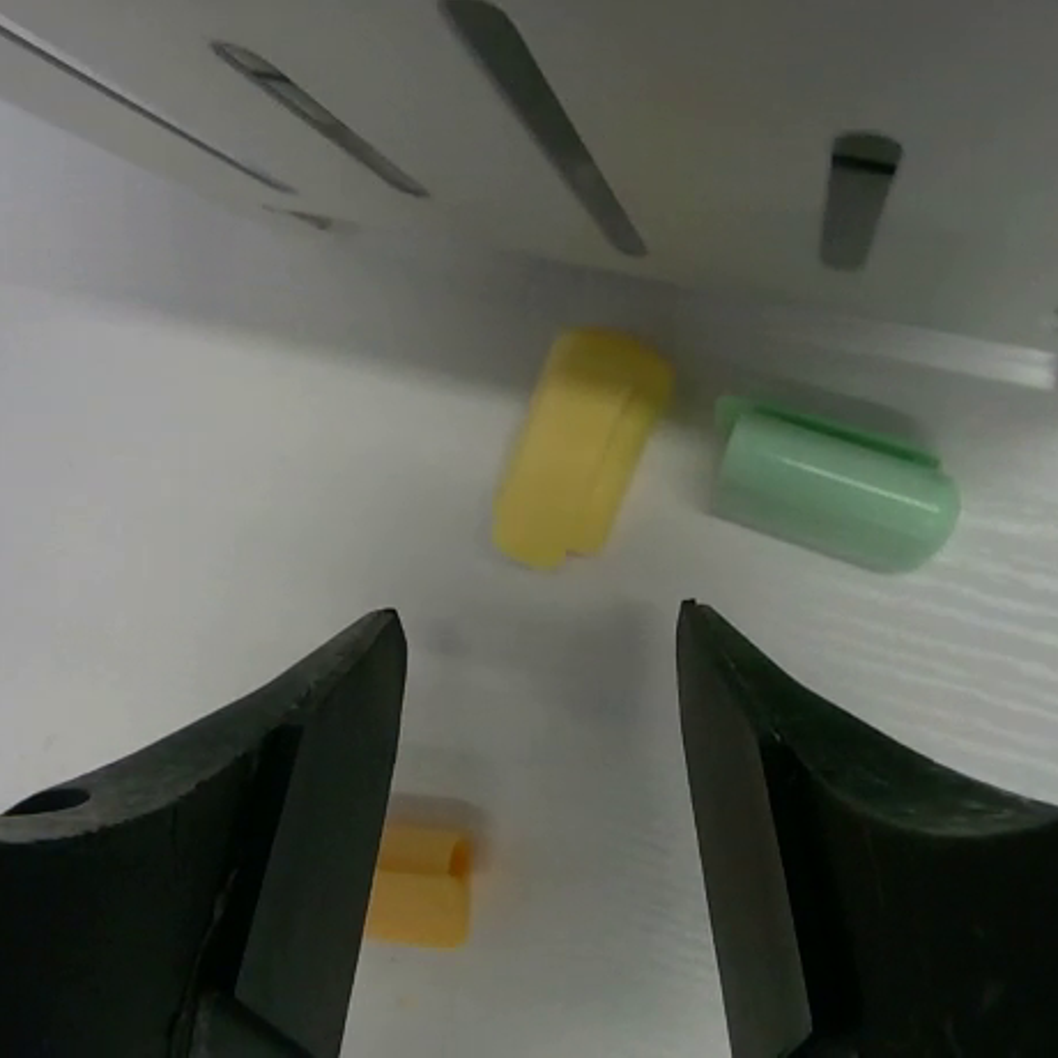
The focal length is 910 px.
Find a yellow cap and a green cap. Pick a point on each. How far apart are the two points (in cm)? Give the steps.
Yellow cap: at (578, 442), depth ≈ 16.7 cm
Green cap: at (836, 479), depth ≈ 15.2 cm
Difference across the image ≈ 4.4 cm
Depth difference = 16.7 − 15.2 = 1.5 cm
Total distance = √(difference across the image² + depth difference²) = √(4.4² + 1.5²) = 4.6 cm
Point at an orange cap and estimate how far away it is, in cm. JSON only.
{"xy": [419, 870], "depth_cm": 17.8}
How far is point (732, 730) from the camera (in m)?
0.097
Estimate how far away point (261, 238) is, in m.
0.197
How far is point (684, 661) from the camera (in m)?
0.138
